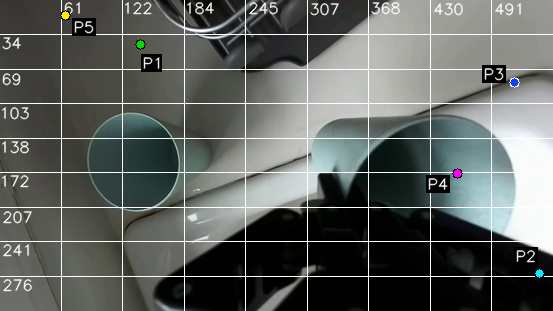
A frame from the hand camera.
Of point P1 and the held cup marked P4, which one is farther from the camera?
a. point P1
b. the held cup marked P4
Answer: a
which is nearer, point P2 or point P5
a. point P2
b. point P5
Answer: a
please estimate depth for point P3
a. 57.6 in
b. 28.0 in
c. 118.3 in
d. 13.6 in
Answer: d
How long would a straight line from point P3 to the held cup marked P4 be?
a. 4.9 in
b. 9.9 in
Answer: b
